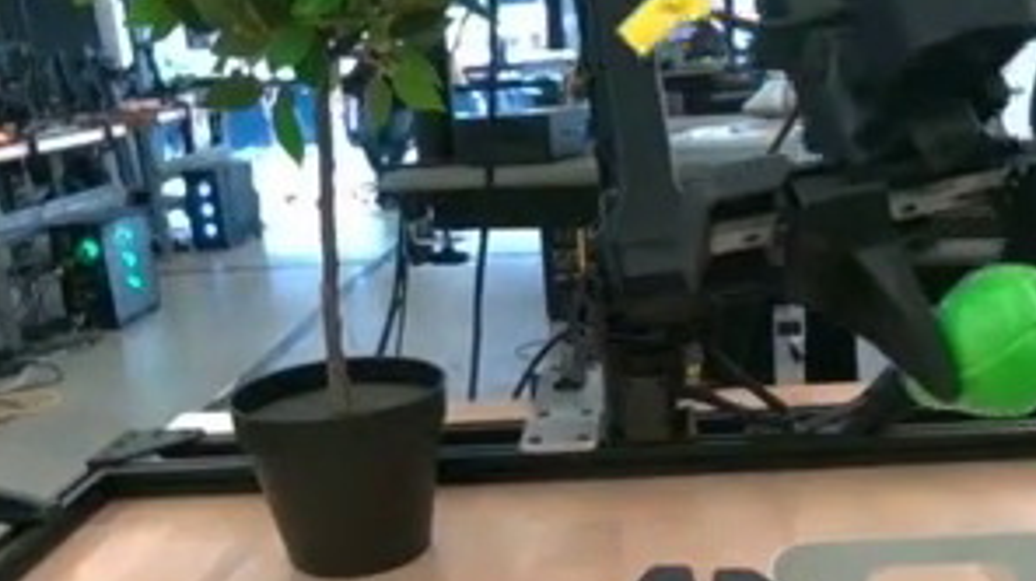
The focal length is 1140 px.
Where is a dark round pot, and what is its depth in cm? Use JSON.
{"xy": [344, 467], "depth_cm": 59.5}
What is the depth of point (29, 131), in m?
4.477
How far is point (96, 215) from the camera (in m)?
4.717
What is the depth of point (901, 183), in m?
0.407
